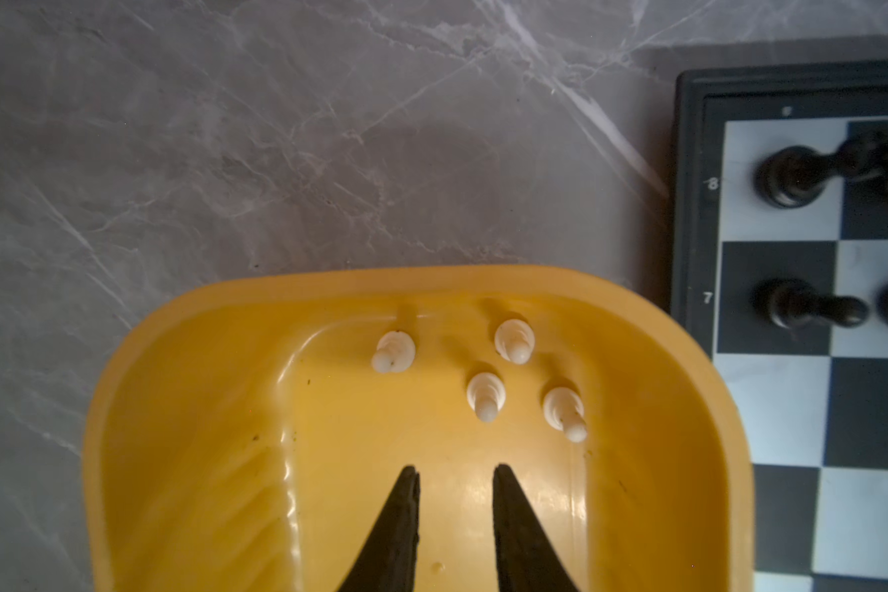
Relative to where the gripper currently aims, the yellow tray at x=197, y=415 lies nine centimetres to the left and zero centimetres up.
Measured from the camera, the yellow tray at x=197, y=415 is eleven centimetres away.
